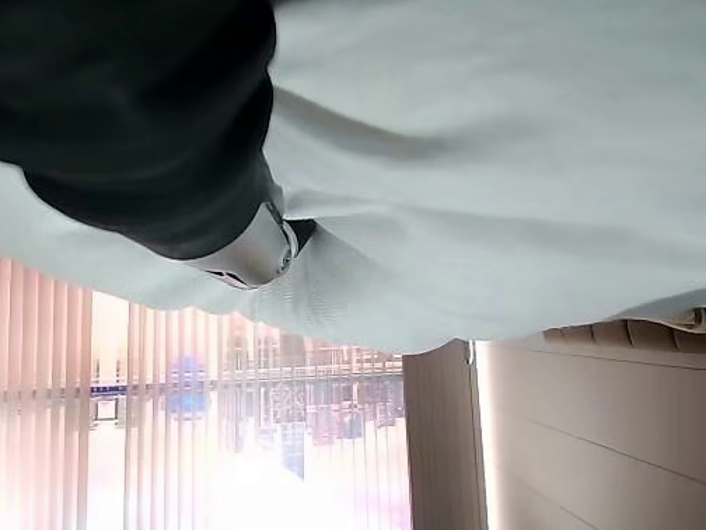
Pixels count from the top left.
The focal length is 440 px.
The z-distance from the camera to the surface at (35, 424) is 62.6 in.
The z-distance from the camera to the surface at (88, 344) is 65.5 in.
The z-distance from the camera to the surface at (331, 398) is 77.5 in.
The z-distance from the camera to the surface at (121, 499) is 66.0 in.
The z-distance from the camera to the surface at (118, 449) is 66.1 in.
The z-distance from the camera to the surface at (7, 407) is 61.5 in.
